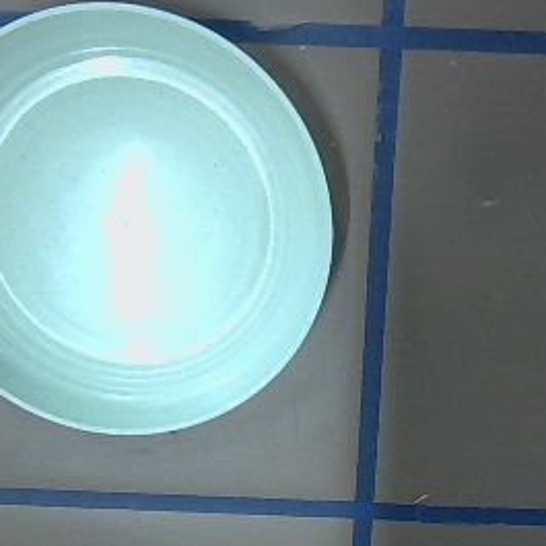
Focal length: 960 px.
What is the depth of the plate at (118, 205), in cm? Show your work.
Physical span ≈ 19.5 cm
Edge pixels: (115, 5), (115, 433)
Span in the image = 433 − 5 = 428 px
Distance = focal length × physical span ÷ span in the image = 960 × 19.5 ÷ 428 = 43.7 cm
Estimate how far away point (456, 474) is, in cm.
49.6
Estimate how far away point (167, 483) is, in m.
0.500
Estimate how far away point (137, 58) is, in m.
0.427
